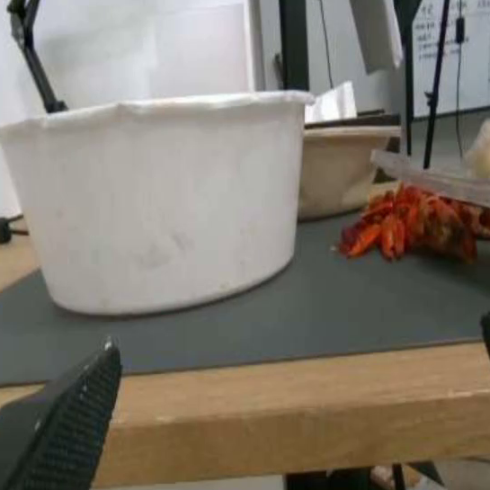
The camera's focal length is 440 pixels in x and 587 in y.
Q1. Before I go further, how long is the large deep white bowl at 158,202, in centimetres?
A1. 18.1

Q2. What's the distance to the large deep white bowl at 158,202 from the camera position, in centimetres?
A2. 24.7

